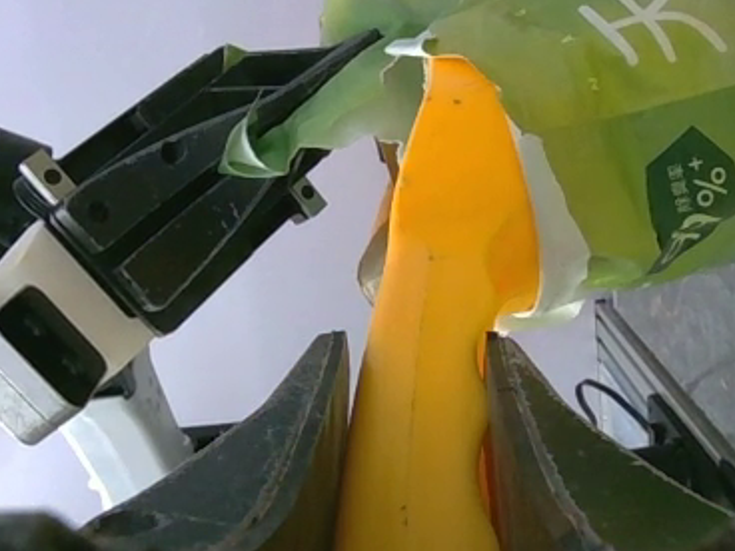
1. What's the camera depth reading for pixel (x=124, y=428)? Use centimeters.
around 51.0 centimeters
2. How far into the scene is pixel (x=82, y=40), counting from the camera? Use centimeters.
around 89.5 centimeters
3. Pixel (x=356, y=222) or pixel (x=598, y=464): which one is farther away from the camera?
pixel (x=356, y=222)
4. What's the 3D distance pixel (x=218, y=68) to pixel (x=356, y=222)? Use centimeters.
around 62.1 centimeters
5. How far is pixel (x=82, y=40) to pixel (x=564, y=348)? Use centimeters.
around 64.0 centimeters
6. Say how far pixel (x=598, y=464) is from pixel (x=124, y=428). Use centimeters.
around 45.8 centimeters
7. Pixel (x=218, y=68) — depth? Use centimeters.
around 35.0 centimeters
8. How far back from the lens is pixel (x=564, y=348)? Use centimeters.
around 103.5 centimeters
